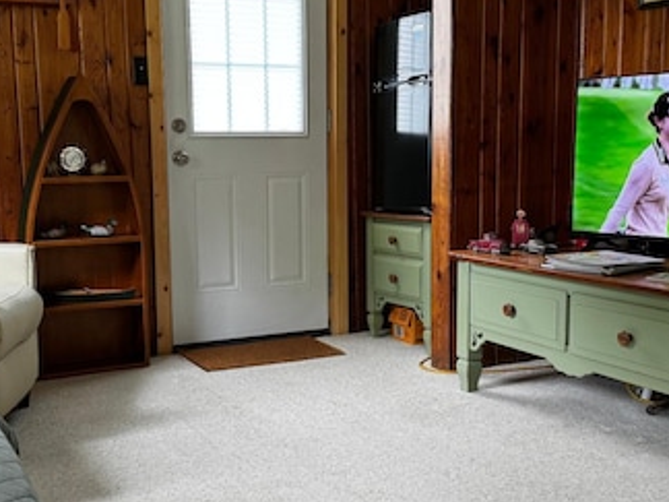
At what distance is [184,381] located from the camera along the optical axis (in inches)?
136

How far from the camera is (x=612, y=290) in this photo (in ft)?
8.66

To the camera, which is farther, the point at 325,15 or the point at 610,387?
the point at 325,15

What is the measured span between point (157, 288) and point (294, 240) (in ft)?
2.33

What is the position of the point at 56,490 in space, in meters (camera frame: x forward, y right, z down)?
(2.31, -0.76, 0.65)

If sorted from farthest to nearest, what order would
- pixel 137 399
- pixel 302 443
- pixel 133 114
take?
1. pixel 133 114
2. pixel 137 399
3. pixel 302 443

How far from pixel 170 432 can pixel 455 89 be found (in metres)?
1.71

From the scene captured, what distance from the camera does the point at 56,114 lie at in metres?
3.43

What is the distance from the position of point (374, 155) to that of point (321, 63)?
20.3 inches

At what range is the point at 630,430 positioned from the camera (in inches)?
113

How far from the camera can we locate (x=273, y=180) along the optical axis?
162 inches

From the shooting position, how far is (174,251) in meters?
3.94

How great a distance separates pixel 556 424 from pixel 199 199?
74.8 inches

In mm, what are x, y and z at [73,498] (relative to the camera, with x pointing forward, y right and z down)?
(2254, -694, 657)

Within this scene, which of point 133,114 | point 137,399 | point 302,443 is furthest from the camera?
point 133,114

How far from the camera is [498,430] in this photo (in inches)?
112

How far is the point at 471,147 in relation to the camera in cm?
351

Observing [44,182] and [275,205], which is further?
[275,205]

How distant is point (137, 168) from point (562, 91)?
1850mm

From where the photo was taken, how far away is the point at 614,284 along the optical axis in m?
2.59

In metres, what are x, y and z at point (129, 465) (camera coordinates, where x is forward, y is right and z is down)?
(2.50, -0.60, 0.63)

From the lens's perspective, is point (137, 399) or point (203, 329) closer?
point (137, 399)

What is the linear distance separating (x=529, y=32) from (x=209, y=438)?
2085 millimetres
